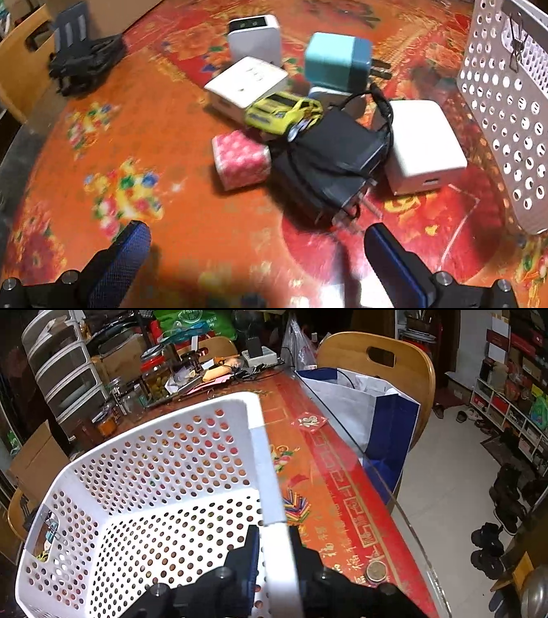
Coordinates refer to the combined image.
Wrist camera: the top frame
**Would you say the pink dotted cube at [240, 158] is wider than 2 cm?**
Yep.

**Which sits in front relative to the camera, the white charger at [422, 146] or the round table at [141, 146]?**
The white charger.

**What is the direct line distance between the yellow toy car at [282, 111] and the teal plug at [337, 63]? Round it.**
6 cm.

